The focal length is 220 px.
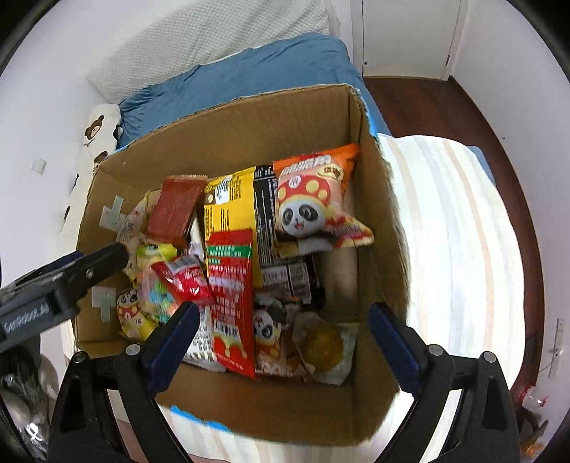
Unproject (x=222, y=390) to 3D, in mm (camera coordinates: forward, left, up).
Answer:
(161, 56, -136)

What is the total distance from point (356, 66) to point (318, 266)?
1649mm

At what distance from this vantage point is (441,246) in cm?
17.9

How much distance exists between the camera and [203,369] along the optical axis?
0.660ft

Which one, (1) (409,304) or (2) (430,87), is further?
(2) (430,87)

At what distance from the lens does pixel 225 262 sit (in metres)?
0.183

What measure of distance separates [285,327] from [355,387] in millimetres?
86

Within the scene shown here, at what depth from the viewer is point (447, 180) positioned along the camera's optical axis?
192 millimetres

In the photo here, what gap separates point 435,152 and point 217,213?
265 mm

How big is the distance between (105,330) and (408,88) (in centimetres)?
193.2

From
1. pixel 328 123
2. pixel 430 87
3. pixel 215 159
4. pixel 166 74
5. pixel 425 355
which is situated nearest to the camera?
pixel 425 355

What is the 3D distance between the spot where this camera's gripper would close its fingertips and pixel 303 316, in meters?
0.073

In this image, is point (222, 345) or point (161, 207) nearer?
point (222, 345)

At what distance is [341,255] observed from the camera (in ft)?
0.686

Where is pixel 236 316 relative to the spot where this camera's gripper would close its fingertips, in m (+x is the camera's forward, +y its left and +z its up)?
(0.045, 0.041, -0.026)

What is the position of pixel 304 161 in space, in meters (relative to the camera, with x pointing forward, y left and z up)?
(0.172, -0.017, 0.065)

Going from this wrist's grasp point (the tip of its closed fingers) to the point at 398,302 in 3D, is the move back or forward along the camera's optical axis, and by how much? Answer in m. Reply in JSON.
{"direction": "back", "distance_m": 0.026}

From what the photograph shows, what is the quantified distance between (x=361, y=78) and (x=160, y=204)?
2.952 feet

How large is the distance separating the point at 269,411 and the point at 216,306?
0.347ft

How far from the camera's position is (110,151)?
0.814 metres

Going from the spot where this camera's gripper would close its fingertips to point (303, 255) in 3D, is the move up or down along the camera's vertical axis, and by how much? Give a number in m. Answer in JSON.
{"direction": "up", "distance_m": 0.024}

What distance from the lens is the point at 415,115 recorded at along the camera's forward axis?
1.062 meters

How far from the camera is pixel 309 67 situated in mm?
706

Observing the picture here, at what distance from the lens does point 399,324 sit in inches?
3.29

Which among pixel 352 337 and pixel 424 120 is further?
pixel 424 120

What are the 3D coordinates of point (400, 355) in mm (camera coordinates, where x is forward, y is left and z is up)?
(71, -48, -47)

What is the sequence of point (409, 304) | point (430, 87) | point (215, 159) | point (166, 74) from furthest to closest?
1. point (430, 87)
2. point (166, 74)
3. point (215, 159)
4. point (409, 304)
